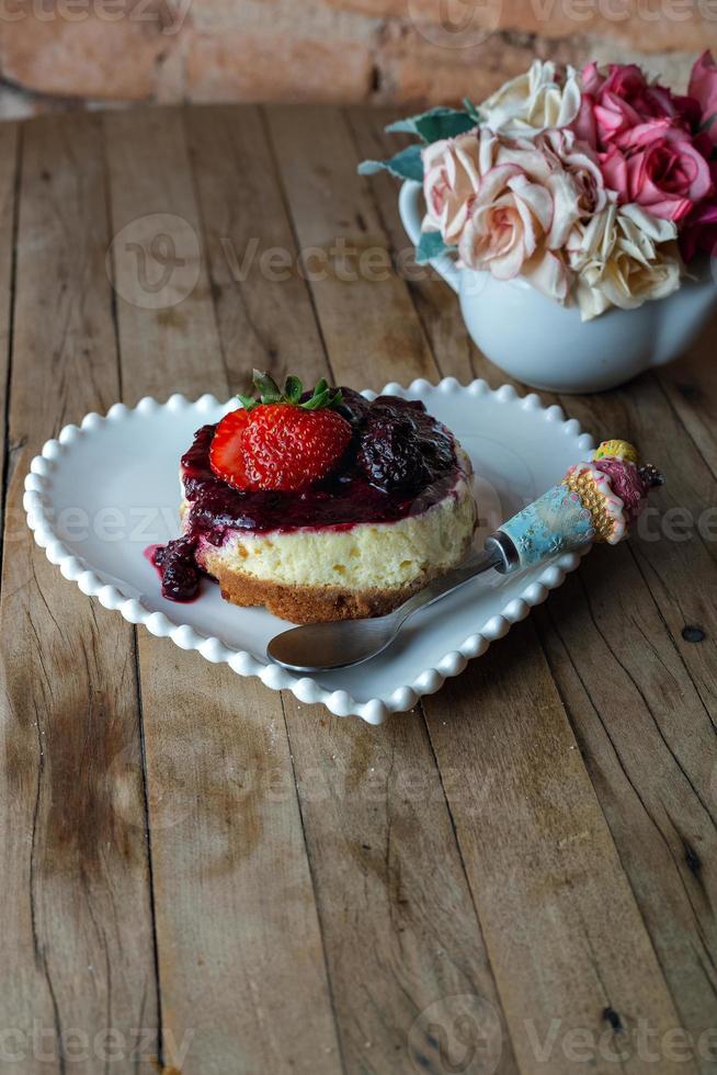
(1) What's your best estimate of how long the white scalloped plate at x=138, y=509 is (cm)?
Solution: 18.4
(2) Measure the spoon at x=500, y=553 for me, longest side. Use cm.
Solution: 13.2
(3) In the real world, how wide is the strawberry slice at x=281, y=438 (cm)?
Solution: 4.1
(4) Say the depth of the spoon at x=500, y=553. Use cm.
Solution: 56.6
